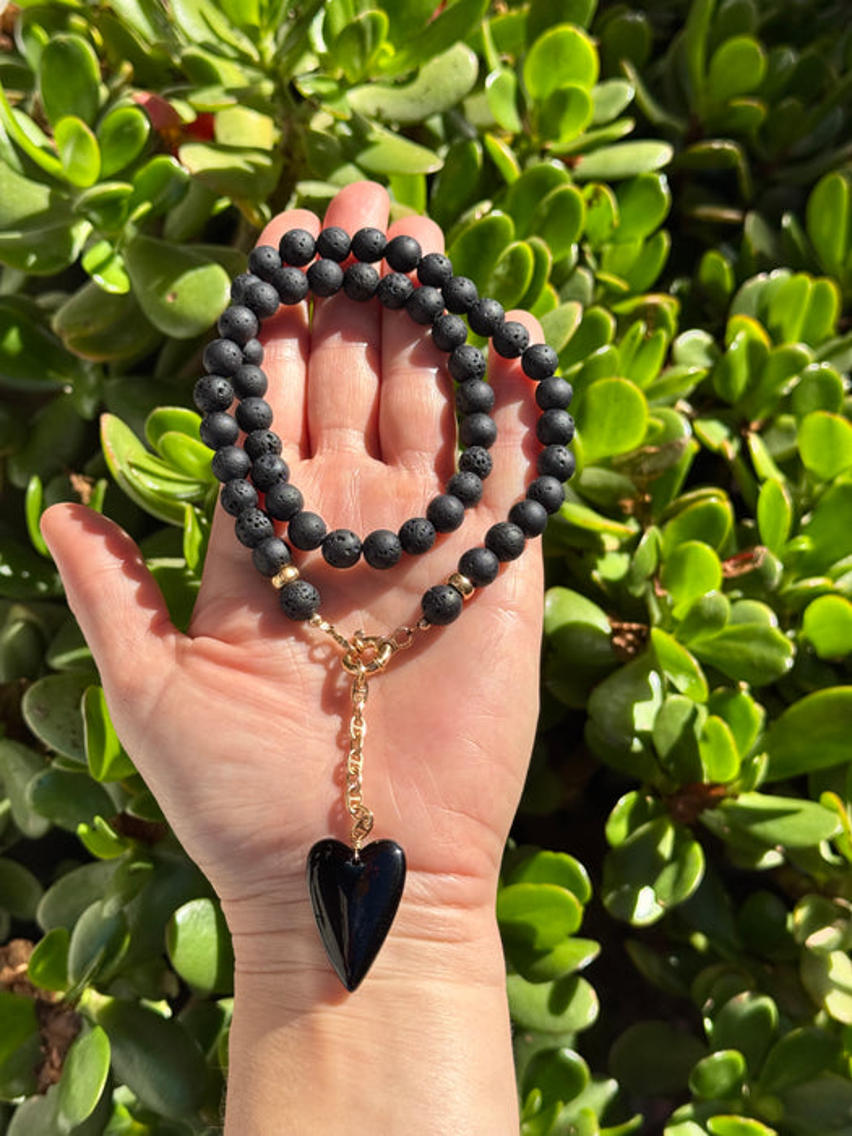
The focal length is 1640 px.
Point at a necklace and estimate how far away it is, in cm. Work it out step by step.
Pixel: (271, 500)
Opposite edges: (349, 987), (369, 228)
Size in the image = sqrt((369 - 349)^2 + (987 - 228)^2) = 759 px
Real size: about 23.4 cm
Depth = focal length * real size / size in the image = 1640 * 23.4 / 759 = 50.6 cm
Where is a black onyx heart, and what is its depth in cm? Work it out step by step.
Pixel: (354, 901)
Opposite edges: (349, 990), (361, 849)
Size in the image = sqrt((361 - 349)^2 + (990 - 849)^2) = 142 px
Real size: about 4.0 cm
Depth = focal length * real size / size in the image = 1640 * 4.0 / 142 = 46.2 cm
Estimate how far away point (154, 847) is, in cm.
51.9
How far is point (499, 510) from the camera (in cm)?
52.0
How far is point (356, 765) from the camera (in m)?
0.482
